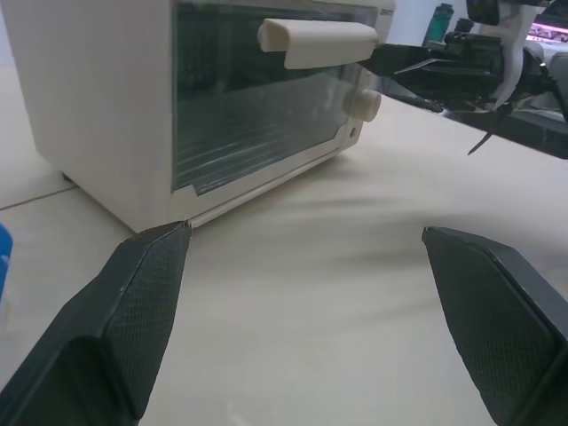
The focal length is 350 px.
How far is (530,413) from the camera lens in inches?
2.43

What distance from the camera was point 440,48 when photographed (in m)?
0.284

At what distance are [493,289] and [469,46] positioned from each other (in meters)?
0.274

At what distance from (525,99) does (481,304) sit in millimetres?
296

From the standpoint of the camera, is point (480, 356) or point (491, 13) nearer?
point (480, 356)

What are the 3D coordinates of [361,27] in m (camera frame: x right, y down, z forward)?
(0.063, -0.152, 0.282)

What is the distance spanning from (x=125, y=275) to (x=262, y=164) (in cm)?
24.8

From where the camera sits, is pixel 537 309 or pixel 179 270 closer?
pixel 537 309

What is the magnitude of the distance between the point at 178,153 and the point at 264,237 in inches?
4.43

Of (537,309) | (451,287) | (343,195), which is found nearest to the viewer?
(537,309)

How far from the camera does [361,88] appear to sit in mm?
383

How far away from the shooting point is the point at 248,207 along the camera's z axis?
0.332m

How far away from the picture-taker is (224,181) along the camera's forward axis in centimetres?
27.4

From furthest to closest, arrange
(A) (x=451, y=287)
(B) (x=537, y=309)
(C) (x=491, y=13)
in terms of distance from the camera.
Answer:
(C) (x=491, y=13) > (A) (x=451, y=287) > (B) (x=537, y=309)

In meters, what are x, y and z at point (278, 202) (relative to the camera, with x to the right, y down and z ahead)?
(-0.006, -0.011, 0.348)

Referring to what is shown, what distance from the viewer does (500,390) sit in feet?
0.222

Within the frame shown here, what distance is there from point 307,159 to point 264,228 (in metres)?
0.101

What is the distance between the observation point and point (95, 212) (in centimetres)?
28.7

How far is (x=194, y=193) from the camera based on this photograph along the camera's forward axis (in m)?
0.249

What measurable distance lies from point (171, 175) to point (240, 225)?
0.099 meters

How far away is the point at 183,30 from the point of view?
179mm

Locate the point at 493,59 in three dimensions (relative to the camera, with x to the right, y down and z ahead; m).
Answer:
(0.166, -0.122, 0.273)

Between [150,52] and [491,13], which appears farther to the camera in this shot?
[491,13]
